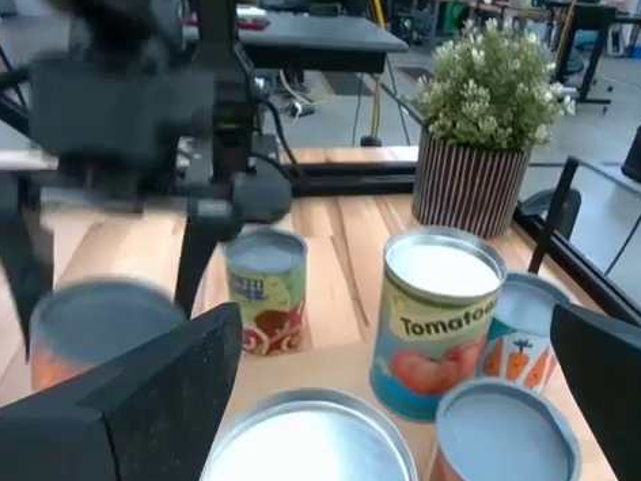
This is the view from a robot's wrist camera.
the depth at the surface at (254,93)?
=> approximately 0.531 meters
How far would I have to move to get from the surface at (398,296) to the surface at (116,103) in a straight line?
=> approximately 0.154 meters
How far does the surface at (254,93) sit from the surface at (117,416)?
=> approximately 0.513 meters
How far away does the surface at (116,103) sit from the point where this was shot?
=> approximately 0.186 meters
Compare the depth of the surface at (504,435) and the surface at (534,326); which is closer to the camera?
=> the surface at (504,435)
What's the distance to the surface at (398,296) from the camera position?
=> approximately 0.225 meters
